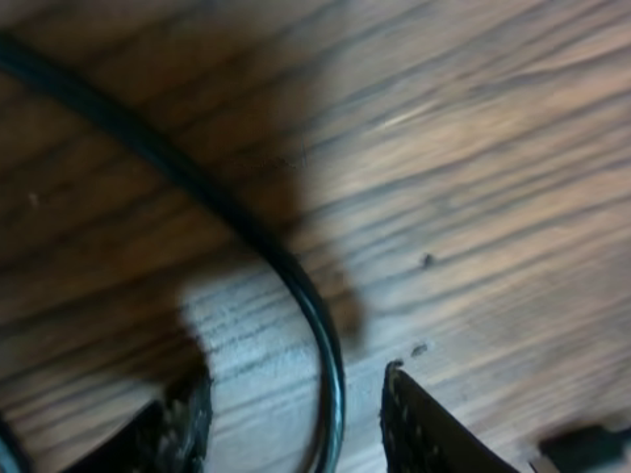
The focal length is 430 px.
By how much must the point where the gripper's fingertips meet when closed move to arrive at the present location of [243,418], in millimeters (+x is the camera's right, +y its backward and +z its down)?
(-13, -8, 10)

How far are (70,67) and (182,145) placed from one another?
20mm

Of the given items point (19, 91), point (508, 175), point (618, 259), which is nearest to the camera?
point (19, 91)

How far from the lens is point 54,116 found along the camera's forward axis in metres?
0.066

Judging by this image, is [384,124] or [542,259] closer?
[384,124]

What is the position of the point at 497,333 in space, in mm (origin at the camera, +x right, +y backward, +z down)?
(48, -114, 26)

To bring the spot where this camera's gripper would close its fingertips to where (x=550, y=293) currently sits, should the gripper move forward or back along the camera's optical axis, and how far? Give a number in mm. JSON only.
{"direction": "forward", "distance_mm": 18}

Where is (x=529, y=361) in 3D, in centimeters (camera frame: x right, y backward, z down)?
(6.1, -12.2, 3.6)

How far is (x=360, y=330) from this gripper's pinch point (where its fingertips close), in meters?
0.020

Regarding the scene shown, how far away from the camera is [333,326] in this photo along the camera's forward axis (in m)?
0.099

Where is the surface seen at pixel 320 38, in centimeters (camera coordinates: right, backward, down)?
(0.1, -7.2, -3.4)

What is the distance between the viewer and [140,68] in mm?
67

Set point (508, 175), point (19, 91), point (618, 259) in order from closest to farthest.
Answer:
1. point (19, 91)
2. point (508, 175)
3. point (618, 259)

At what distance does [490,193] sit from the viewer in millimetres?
95

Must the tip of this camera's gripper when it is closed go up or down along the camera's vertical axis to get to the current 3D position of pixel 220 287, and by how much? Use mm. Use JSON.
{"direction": "up", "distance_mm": 24}

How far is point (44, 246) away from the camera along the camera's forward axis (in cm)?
7.4

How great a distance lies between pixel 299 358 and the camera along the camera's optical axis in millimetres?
100

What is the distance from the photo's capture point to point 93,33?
0.208ft

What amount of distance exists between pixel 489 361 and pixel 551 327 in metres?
0.020

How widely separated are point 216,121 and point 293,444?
0.277ft

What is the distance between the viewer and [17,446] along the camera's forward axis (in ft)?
0.293

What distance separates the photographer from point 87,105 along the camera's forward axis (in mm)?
66

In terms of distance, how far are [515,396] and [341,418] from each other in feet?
0.182

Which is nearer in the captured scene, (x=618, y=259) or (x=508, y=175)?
(x=508, y=175)

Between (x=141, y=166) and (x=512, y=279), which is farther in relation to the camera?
(x=512, y=279)

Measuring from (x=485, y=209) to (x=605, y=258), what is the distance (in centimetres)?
4.3
